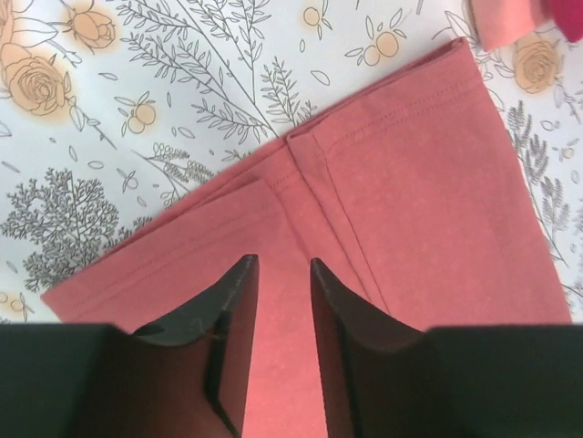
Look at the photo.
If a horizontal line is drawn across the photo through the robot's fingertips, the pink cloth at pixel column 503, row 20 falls above it.
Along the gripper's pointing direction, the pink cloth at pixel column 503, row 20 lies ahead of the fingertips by 0.106 m.
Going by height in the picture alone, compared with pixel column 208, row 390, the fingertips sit higher.
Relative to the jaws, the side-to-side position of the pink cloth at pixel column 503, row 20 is 0.108 m to the right.
